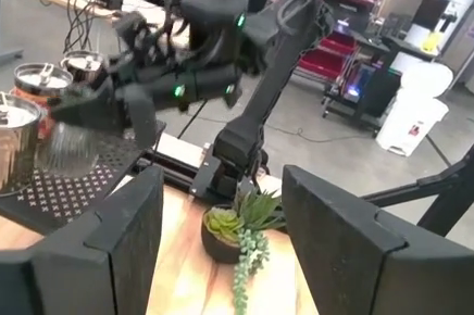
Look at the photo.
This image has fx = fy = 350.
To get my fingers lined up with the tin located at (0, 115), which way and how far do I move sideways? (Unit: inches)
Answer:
Probably 9 inches to the left.
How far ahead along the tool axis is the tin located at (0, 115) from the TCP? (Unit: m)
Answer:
About 0.25 metres, forward only.
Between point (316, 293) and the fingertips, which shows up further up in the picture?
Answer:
In the picture, the fingertips appear further up.
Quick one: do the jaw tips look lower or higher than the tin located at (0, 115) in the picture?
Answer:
The jaw tips are lower in the picture.
